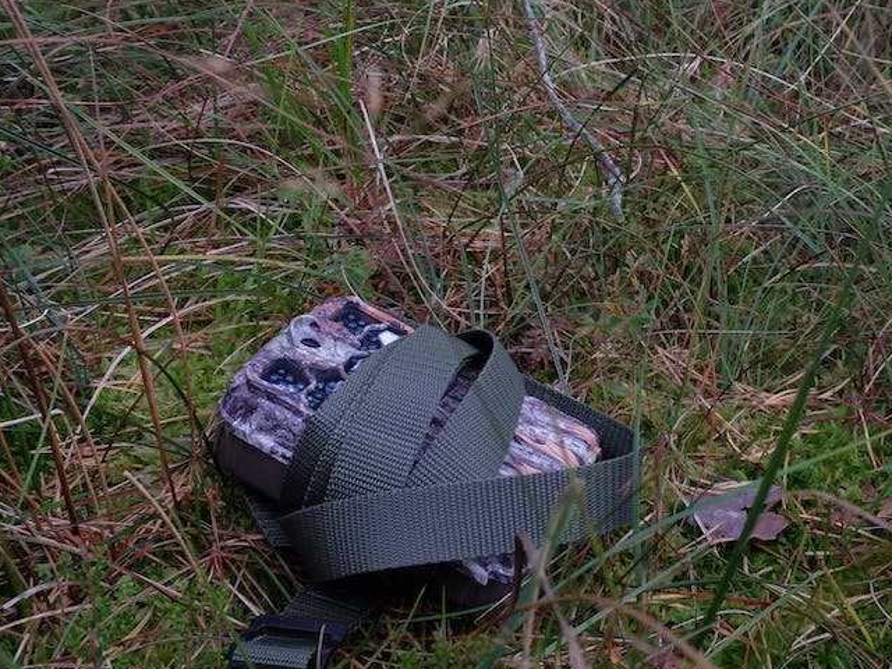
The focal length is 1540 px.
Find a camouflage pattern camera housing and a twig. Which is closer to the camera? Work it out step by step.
Camouflage pattern camera housing: at (322, 370), depth ≈ 57.1 cm
Twig: at (556, 99), depth ≈ 71.0 cm
Compare the depths: 57.1 < 71.0
Closer: camouflage pattern camera housing
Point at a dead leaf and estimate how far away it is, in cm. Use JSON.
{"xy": [735, 510], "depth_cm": 56.6}
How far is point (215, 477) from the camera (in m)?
0.570
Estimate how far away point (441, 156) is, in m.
0.713
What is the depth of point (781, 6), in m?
0.768
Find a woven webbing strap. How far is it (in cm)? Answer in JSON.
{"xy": [409, 501], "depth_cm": 51.6}
